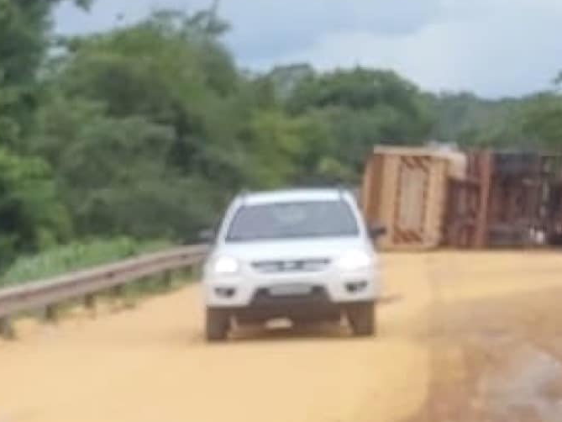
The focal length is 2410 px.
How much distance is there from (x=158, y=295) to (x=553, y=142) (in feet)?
148

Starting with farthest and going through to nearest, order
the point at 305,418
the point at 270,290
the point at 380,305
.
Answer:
the point at 380,305
the point at 270,290
the point at 305,418

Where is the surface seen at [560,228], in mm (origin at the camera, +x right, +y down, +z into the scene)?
(6094, 377, 52894)

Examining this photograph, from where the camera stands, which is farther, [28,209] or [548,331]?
[28,209]

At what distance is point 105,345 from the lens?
2410 cm

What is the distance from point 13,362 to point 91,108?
44.9 metres

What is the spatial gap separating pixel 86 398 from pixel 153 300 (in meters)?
16.4

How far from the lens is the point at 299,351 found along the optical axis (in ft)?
73.9

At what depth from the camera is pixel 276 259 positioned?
2427 cm

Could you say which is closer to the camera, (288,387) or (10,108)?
(288,387)

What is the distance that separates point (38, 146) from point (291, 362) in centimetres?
4040

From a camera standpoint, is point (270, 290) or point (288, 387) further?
point (270, 290)

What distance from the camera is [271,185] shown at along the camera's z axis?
261 feet

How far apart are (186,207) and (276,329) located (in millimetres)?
38025

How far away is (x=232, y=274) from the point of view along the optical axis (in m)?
24.1

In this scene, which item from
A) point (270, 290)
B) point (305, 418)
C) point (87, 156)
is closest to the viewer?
point (305, 418)

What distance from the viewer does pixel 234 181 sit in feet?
240

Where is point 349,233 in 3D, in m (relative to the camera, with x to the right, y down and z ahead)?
(0.72, 0.23, 25.20)

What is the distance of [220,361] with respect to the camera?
70.1ft

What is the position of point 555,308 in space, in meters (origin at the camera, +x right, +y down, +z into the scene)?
(3.18, 1.14, 28.13)

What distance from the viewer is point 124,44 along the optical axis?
74.9 metres

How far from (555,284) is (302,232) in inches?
384

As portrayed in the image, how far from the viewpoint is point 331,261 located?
24.3 metres
